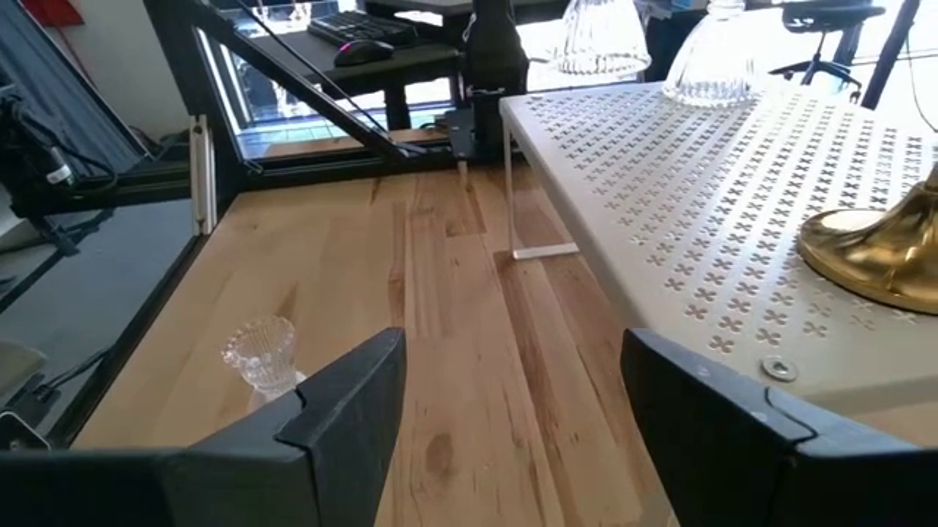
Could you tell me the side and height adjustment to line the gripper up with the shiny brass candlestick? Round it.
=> right: 0.13m; up: 0.00m
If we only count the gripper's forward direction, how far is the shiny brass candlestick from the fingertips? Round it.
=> 0.07m
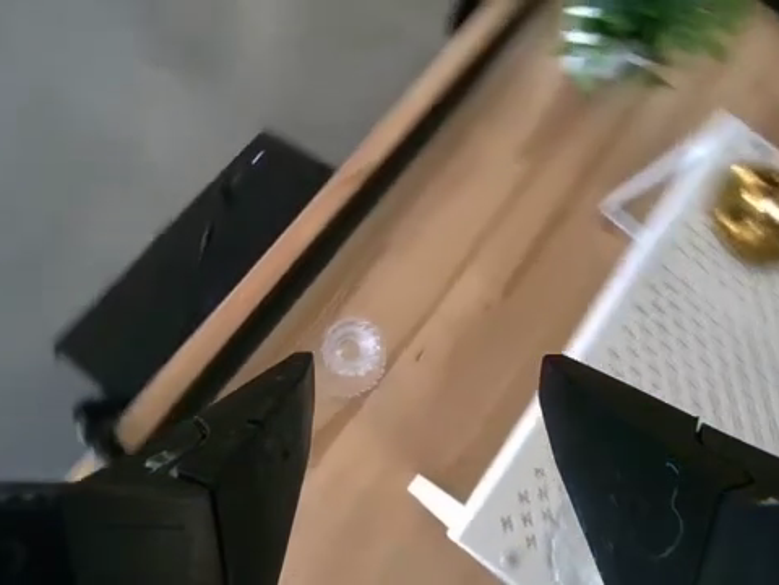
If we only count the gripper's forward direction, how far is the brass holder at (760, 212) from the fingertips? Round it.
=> 0.22m
